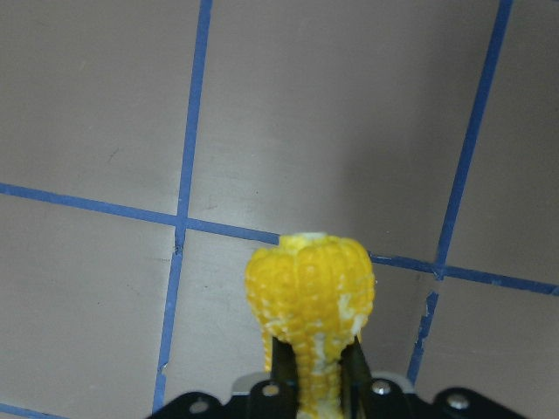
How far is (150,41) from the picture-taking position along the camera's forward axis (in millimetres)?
347

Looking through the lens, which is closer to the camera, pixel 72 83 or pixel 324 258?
pixel 324 258

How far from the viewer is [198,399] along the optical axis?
108 mm

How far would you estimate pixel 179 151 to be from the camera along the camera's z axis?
1.191 feet

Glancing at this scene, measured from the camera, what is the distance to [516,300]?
364 millimetres

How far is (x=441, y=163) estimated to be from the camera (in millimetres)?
348

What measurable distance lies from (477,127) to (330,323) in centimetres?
26.8

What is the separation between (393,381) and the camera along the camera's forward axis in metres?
0.12

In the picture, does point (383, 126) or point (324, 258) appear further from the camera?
point (383, 126)

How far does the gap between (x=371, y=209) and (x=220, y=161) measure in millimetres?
141

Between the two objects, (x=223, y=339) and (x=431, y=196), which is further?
(x=223, y=339)

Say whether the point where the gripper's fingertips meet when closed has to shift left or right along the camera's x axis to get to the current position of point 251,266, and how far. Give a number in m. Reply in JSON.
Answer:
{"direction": "left", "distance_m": 0.024}

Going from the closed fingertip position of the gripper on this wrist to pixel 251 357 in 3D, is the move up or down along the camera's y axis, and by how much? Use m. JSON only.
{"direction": "down", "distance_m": 0.085}

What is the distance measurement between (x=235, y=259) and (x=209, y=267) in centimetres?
2.6

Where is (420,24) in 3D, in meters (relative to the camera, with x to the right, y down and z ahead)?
(0.113, -0.151, 0.328)

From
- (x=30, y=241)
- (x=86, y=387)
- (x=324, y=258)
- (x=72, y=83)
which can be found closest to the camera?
(x=324, y=258)

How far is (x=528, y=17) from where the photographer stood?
1.054 feet

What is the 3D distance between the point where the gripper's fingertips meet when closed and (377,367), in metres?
0.26

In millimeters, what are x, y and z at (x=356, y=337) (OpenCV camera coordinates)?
(28, 47, 152)

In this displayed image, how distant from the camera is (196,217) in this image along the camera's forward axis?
1.225ft

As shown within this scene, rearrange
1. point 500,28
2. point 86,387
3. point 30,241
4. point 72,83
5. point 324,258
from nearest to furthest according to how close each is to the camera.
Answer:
1. point 324,258
2. point 500,28
3. point 72,83
4. point 30,241
5. point 86,387

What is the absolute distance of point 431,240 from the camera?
0.36 meters

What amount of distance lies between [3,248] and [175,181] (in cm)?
18.8

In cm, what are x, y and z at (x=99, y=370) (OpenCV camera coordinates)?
(-18.6, 16.2, 41.1)

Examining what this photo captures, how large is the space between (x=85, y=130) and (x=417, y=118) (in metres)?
0.29

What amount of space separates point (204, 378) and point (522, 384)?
304mm

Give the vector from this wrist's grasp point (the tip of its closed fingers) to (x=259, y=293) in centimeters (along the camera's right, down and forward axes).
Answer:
(-2.1, -2.7, -1.1)
